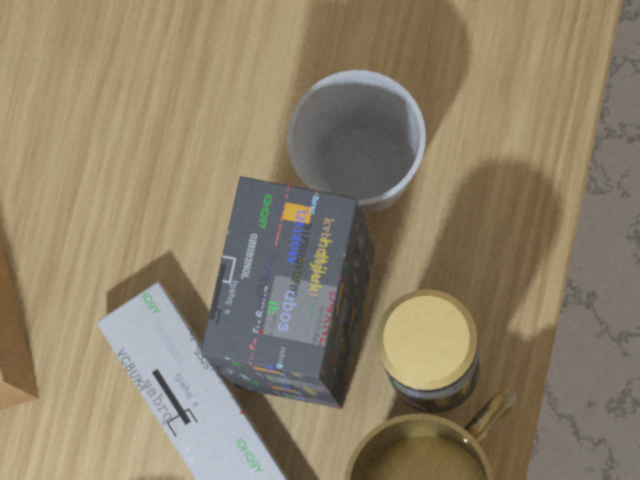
**Question:** What's the camera's distance to the cup at [357, 138]?
A) 248 cm
B) 65 cm
C) 127 cm
**Answer:** C

**Question:** How do the surface at [97, 97] and the can at [429, 350] compare, which is closer to the camera?
A) the can at [429, 350]
B) the surface at [97, 97]
**Answer:** A

**Question:** depth from camera for the mug at [430, 446]
A) 87 cm
B) 123 cm
C) 61 cm
**Answer:** B

**Question:** Tell me if the box at [290, 292] is beyond 300 cm from the camera.
A) No
B) Yes
**Answer:** A

**Question:** Tell me how far into the scene the surface at [139, 302] sits, measured from the camera.
A) 123 cm
B) 81 cm
**Answer:** A

**Question:** Estimate the camera's range to the surface at [391, 447].
A) 234 cm
B) 65 cm
C) 123 cm
D) 34 cm
**Answer:** C

**Question:** How far do you reckon the mug at [430, 446] is from the can at [429, 350]?
A) 46 cm
B) 25 cm
C) 7 cm
D) 14 cm
**Answer:** D

